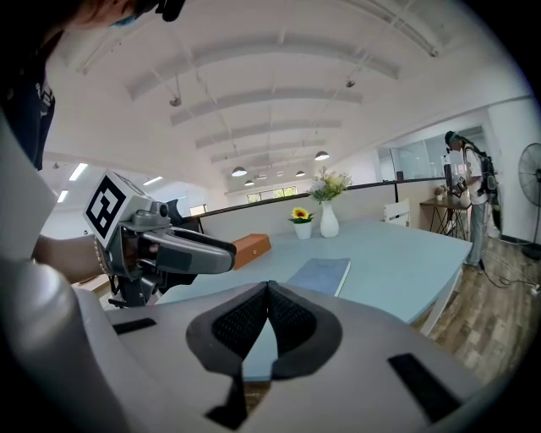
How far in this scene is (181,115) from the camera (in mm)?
2256

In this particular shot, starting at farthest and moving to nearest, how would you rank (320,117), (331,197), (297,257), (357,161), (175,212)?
(357,161) > (320,117) > (175,212) > (331,197) > (297,257)

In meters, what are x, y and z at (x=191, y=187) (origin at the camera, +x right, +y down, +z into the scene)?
(-3.182, -1.293, 4.611)

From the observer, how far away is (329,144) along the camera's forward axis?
4.681 metres

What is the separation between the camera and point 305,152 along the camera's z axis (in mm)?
5144

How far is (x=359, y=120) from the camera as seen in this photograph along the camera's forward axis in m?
2.994

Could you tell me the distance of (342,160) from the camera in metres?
4.563

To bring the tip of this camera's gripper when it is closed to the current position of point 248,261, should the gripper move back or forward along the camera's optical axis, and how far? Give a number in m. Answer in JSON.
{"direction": "forward", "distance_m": 0.441}

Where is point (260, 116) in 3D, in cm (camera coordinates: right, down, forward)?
(-27.1, -300.8, 312.6)

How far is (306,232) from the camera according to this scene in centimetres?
70.1

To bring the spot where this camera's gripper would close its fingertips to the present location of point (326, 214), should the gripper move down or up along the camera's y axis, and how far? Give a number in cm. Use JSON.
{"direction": "up", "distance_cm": 7.9}

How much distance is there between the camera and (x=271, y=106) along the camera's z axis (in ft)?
9.274

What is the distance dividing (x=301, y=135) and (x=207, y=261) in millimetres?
5292

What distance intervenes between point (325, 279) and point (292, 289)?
10.98 inches

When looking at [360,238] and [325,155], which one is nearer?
[360,238]

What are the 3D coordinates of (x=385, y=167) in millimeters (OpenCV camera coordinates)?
(3885, -1765, 3260)

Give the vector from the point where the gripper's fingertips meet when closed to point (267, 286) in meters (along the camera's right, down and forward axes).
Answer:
(0.005, 0.003, -0.007)

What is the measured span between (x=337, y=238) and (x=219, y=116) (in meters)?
3.979

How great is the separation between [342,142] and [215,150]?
478.3cm

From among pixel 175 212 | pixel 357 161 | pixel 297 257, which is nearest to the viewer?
pixel 297 257

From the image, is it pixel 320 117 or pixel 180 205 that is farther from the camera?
pixel 180 205

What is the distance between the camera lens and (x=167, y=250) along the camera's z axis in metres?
0.103

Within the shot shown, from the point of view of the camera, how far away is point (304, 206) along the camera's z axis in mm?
901

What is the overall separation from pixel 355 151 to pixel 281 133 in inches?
106.96

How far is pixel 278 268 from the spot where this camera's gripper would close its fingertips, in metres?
0.376

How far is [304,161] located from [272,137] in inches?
86.27
